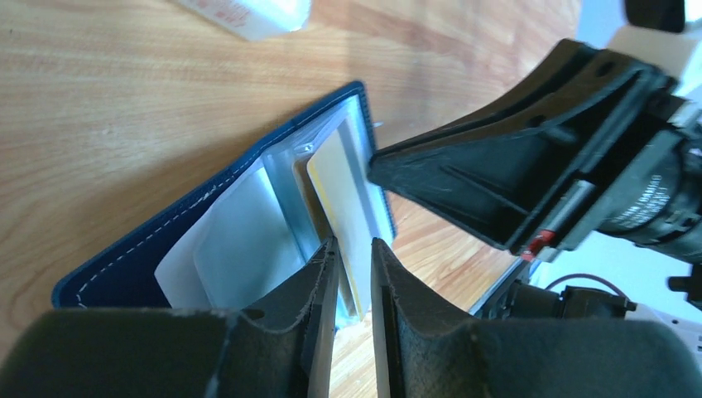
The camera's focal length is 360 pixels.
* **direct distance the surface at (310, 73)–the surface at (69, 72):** 0.091 m
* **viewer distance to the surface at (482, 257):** 0.413 m
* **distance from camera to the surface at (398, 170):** 0.176 m
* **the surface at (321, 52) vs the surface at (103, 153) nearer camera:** the surface at (103, 153)
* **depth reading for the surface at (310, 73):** 0.163 m
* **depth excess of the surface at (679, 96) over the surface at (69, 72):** 0.040 m
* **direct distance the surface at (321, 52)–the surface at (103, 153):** 0.101 m
